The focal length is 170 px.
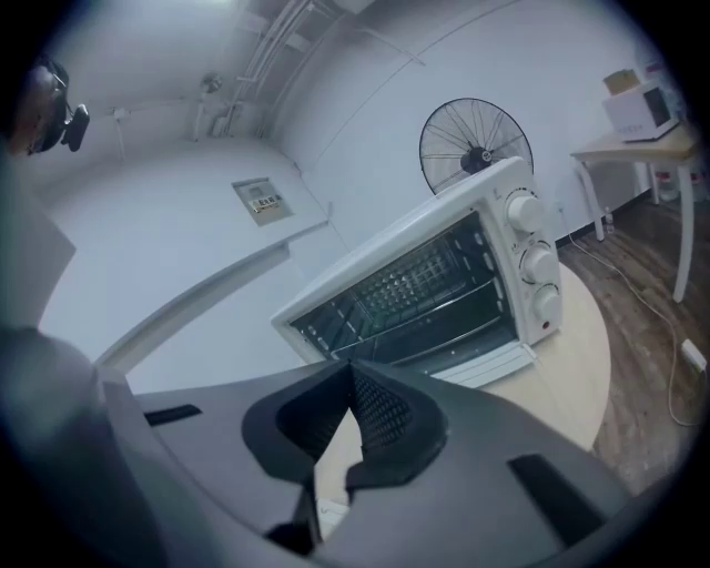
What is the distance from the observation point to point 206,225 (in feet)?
3.39

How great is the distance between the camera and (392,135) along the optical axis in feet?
3.99

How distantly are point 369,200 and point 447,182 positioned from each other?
34.31 inches

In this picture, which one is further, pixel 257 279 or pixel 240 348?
pixel 257 279

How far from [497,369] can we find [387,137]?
1.80 meters

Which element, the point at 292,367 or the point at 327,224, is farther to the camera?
the point at 327,224

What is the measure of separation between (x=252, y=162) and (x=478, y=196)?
2.23 meters

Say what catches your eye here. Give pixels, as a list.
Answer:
- wire rack (427, 279)

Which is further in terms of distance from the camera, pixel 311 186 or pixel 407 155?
pixel 311 186

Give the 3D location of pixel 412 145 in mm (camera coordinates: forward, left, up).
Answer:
(1189, -522, 1189)

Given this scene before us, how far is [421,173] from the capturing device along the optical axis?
128.0 centimetres

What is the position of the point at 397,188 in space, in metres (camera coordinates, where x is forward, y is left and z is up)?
(1.444, -0.428, 0.885)

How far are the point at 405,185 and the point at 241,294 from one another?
173.0 cm

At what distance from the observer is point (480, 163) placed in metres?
0.76

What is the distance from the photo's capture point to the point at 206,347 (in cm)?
91.4

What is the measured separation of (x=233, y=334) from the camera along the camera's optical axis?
42.32 inches

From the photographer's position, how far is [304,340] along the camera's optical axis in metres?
0.29

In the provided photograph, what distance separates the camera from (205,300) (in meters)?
1.01
